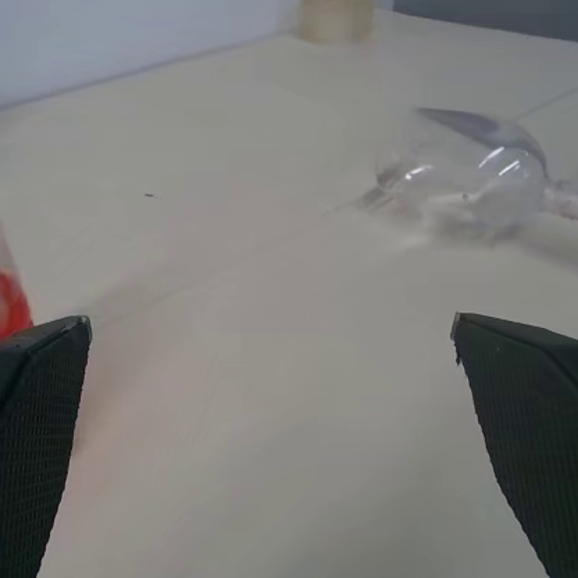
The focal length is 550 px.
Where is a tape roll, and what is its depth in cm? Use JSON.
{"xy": [336, 15], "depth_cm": 70.0}
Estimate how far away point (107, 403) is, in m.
0.245
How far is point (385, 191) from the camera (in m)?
0.378
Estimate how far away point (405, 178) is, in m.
0.362
